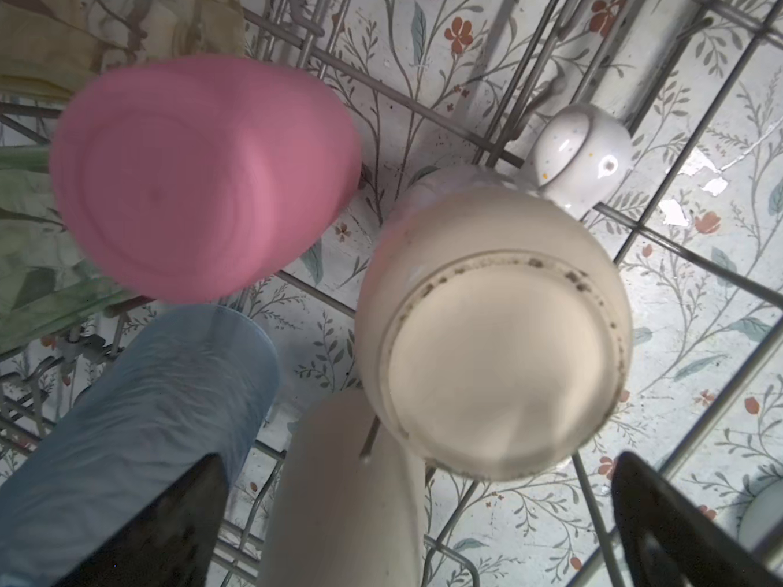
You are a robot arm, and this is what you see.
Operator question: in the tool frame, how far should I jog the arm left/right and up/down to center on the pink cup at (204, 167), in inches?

Left: 2.1 in, up: 2.4 in

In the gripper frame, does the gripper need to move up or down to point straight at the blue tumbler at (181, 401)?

Down

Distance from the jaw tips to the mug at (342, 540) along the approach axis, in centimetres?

2.5 cm

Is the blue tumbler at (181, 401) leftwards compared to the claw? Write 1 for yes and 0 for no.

1

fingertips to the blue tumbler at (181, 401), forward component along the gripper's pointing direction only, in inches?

2.4 in

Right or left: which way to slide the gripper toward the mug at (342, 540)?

Left

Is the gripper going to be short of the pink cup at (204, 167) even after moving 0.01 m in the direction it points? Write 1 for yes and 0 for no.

1

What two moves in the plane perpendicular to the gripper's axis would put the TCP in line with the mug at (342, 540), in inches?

Left: 1.1 in, down: 2.7 in

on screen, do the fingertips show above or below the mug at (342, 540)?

Above

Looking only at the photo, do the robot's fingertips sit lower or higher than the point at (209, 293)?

Lower

